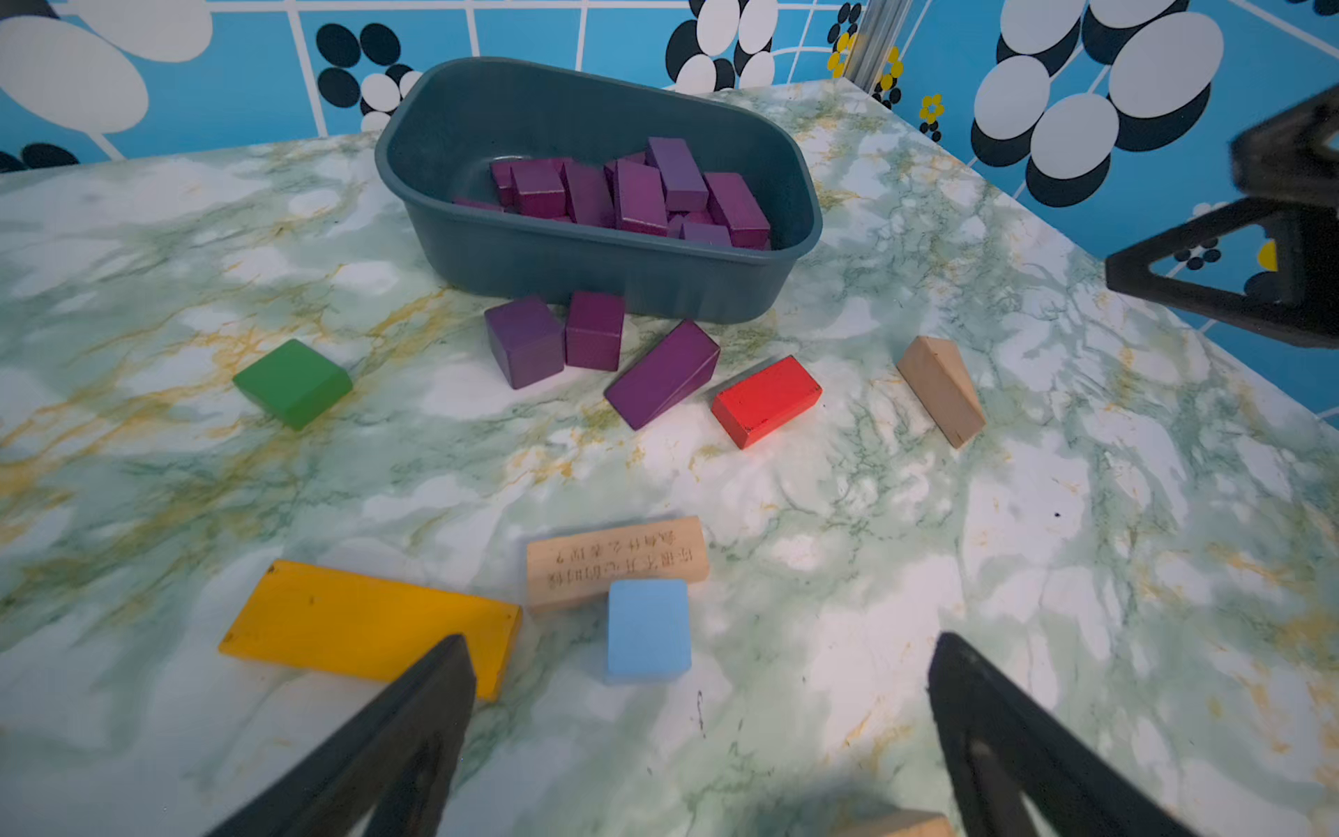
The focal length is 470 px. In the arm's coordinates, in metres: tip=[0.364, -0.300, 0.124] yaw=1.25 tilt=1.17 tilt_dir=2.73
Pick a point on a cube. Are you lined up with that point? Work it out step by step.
Cube: at (649, 637)
Going straight down, the gripper lands at: (634, 727)
Error right in the image ≈ 0.001 m
Error up in the image ≈ 0.023 m
Image right, in the arm's axes = (cos(yaw), sin(yaw)) = (cos(1.25), sin(1.25)) = (0.315, 0.949)
Image up, in the arm's axes = (-sin(yaw), cos(yaw)) = (-0.949, 0.315)
Move = error right × image right + error up × image up = 0.001 × (0.315, 0.949) + 0.023 × (-0.949, 0.315) = (-0.022, 0.008) m
New position = tip + move = (0.364, -0.300) + (-0.022, 0.008) = (0.342, -0.292) m
Length of the move = √((-0.022)² + 0.008²) = 0.023 m
Lined up (within 0.02 m)? 0.023 ≥ 0.02, so no
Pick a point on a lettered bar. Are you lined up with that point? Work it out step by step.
Lettered bar: at (616, 561)
Going straight down, the gripper lands at: (634, 727)
Error right in the image ≈ -0.014 m
Error up in the image ≈ 0.053 m
Image right, in the arm's axes = (cos(yaw), sin(yaw)) = (cos(1.25), sin(1.25)) = (0.315, 0.949)
Image up, in the arm's axes = (-sin(yaw), cos(yaw)) = (-0.949, 0.315)
Move = error right × image right + error up × image up = -0.014 × (0.315, 0.949) + 0.053 × (-0.949, 0.315) = (-0.055, 0.003) m
New position = tip + move = (0.364, -0.300) + (-0.055, 0.003) = (0.309, -0.297) m
Length of the move = √((-0.055)² + 0.003²) = 0.055 m
Lined up (within 0.02 m)? 0.055 ≥ 0.02, so no
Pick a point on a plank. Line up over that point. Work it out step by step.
Plank: at (348, 622)
Going straight down, the gripper lands at: (634, 727)
Error right in the image ≈ -0.105 m
Error up in the image ≈ 0.025 m
Image right, in the arm's axes = (cos(yaw), sin(yaw)) = (cos(1.25), sin(1.25)) = (0.315, 0.949)
Image up, in the arm's axes = (-sin(yaw), cos(yaw)) = (-0.949, 0.315)
Move = error right × image right + error up × image up = -0.105 × (0.315, 0.949) + 0.025 × (-0.949, 0.315) = (-0.057, -0.092) m
New position = tip + move = (0.364, -0.300) + (-0.057, -0.092) = (0.307, -0.392) m
Length of the move = √((-0.057)² + (-0.092)²) = 0.108 m
Lined up before moving (within 0.02 m)? 0.108 ≥ 0.02, so no
